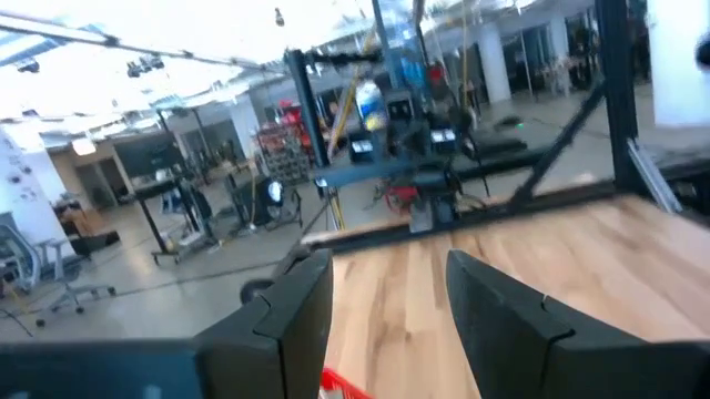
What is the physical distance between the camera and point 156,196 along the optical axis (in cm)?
379.6

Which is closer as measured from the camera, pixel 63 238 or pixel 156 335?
pixel 156 335

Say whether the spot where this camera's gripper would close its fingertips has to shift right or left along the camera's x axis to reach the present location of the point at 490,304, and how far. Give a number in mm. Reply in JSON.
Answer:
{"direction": "right", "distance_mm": 19}

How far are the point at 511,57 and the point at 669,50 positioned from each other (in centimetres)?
129.3

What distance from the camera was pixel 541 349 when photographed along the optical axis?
0.060m

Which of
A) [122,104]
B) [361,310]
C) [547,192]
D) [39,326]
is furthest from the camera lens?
[122,104]

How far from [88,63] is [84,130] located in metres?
0.761

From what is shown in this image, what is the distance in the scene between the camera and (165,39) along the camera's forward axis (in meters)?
3.841

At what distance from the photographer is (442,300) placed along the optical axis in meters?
0.513

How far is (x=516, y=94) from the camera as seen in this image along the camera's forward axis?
392.5 cm

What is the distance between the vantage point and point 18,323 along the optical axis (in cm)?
268.5

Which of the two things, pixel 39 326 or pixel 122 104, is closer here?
pixel 39 326

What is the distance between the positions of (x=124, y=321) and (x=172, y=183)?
5.547 ft

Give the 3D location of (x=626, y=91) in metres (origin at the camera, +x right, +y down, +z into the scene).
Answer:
(0.508, -0.211, 0.674)

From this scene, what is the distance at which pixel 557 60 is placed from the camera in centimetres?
377.3

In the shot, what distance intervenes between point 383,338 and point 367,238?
1.107 ft

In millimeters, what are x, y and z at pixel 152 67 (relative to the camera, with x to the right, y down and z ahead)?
(-2337, -1543, 4047)

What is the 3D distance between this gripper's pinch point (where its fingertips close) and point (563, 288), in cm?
49.7

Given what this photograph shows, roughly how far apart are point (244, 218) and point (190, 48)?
6.544ft

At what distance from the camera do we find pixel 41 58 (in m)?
3.849

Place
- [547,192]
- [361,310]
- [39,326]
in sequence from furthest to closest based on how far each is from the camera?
[39,326] > [547,192] > [361,310]

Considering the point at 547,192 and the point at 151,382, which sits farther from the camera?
the point at 547,192

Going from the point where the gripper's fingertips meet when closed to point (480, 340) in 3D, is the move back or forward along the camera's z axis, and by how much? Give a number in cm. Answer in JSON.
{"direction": "back", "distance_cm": 2.6}

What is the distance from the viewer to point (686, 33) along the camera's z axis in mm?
2931

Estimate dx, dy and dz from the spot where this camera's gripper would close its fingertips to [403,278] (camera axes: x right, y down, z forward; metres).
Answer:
(0.064, 0.105, 0.479)

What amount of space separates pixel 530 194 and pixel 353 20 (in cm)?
373.6

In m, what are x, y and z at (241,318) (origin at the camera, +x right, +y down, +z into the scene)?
(-0.021, 0.021, 0.065)
